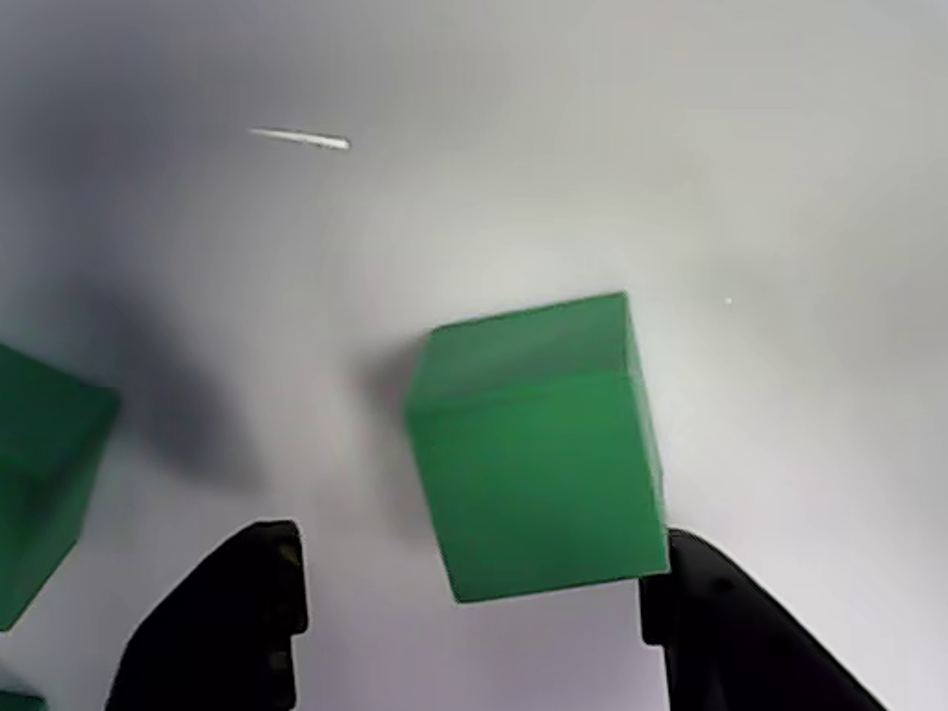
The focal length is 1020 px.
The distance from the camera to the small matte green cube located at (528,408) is 82 mm.
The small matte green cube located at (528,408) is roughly 19 mm across.
